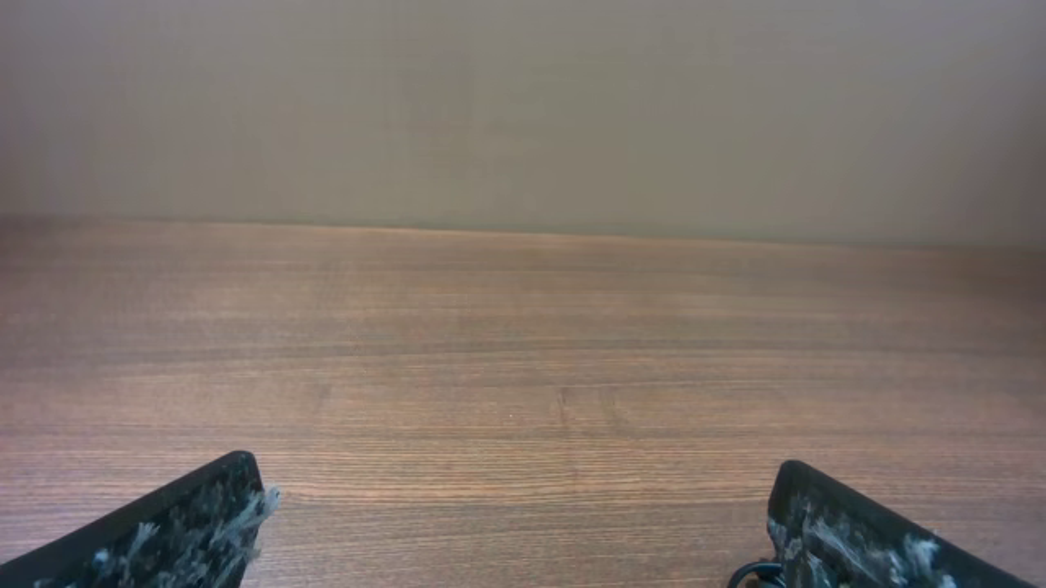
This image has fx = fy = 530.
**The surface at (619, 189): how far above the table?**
approximately 53 millimetres

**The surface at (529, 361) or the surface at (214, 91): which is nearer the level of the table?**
the surface at (529, 361)

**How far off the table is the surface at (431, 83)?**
approximately 158 millimetres

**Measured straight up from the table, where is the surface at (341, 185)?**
approximately 43 millimetres

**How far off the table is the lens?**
approximately 251 millimetres

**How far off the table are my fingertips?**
approximately 174 millimetres

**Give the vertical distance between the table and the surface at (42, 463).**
approximately 0 millimetres

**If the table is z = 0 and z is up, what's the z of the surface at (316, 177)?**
approximately 51 millimetres

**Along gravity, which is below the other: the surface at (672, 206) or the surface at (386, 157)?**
the surface at (672, 206)

